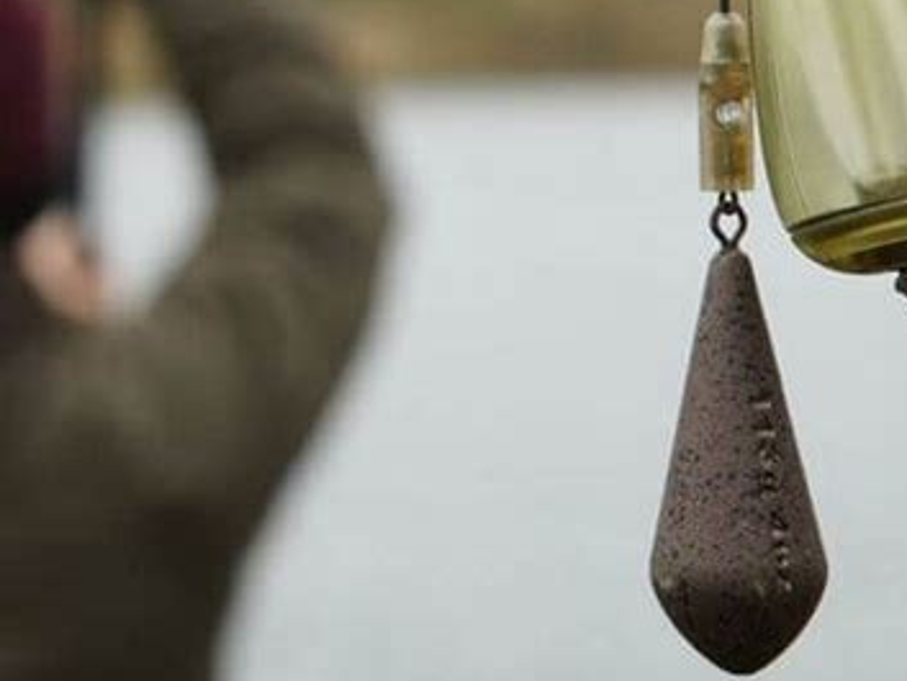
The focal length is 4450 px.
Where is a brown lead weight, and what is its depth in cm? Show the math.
Position in the image: (738, 489)
Edge pixels: (728, 253), (743, 669)
Apparent span = √((743 - 728)² + (669 - 253)²) = 416 px
Physical span ≈ 6.3 cm
Depth = focal length × physical span / apparent span = 4450 × 6.3 / 416 = 67.4 cm
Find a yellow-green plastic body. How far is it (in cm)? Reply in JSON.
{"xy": [841, 8], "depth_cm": 63.5}
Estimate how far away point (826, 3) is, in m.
0.64
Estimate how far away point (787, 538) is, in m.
0.67
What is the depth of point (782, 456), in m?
0.67
